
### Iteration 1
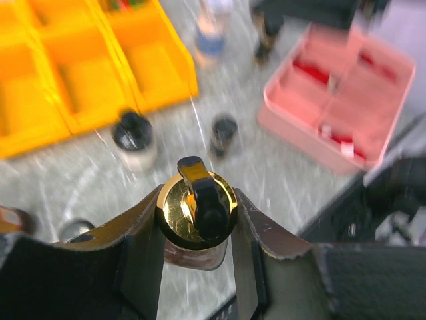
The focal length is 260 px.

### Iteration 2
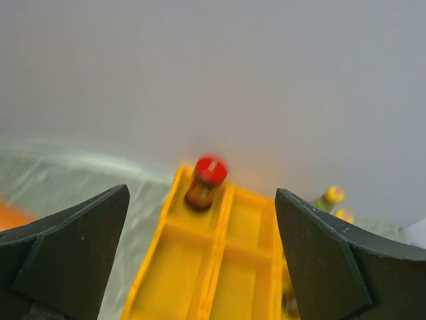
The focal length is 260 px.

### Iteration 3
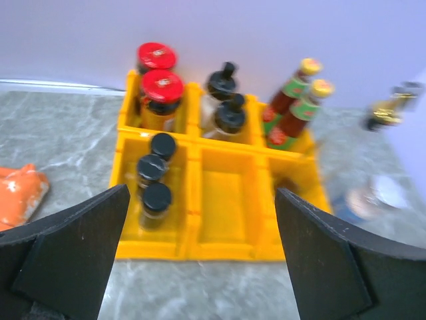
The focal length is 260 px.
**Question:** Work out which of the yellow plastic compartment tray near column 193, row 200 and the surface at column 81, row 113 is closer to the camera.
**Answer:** yellow plastic compartment tray near column 193, row 200

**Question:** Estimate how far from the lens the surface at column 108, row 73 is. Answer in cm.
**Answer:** 51

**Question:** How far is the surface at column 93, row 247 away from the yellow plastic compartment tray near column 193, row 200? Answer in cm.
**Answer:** 28

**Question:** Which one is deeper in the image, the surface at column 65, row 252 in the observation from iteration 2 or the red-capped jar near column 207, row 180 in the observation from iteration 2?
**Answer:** red-capped jar near column 207, row 180 in the observation from iteration 2

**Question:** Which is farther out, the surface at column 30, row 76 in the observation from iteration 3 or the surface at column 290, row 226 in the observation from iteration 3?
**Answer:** surface at column 30, row 76 in the observation from iteration 3

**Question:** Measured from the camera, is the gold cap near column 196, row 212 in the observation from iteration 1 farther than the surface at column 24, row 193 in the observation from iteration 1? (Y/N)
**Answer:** N

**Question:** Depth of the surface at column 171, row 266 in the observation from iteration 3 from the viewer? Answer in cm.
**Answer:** 40

